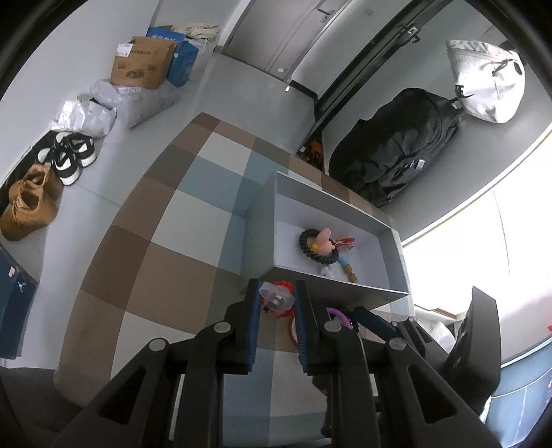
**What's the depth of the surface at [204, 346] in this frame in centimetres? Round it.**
The estimated depth of the surface at [204, 346] from the camera is 7 centimetres.

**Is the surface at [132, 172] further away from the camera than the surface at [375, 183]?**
yes

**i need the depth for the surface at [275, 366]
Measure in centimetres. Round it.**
The z-distance from the camera to the surface at [275, 366] is 16 centimetres.

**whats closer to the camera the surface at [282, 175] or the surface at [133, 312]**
In the comparison between the surface at [282, 175] and the surface at [133, 312], the closer to the camera is the surface at [133, 312].

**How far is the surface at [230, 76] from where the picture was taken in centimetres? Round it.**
The distance between the camera and the surface at [230, 76] comes out to 139 centimetres.

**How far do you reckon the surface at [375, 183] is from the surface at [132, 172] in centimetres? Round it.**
As the crow flies, the surface at [375, 183] to the surface at [132, 172] is 80 centimetres.

